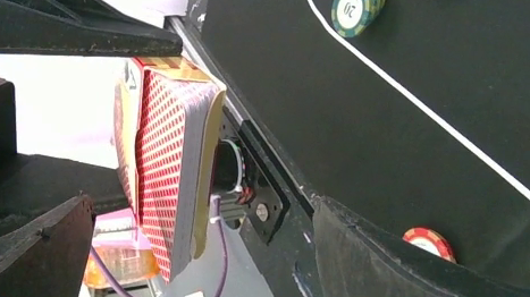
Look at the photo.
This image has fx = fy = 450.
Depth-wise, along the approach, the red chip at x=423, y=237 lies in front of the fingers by 6.3cm.
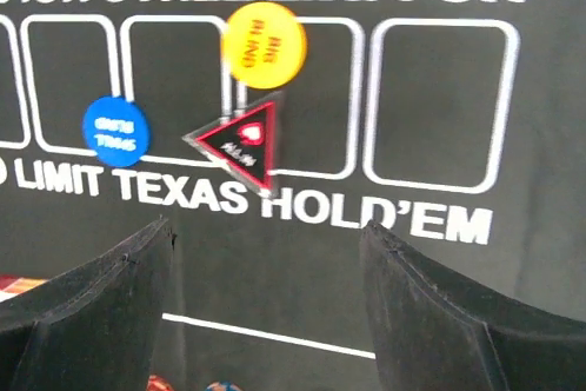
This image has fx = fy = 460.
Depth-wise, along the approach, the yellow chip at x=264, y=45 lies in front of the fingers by 14.8cm.
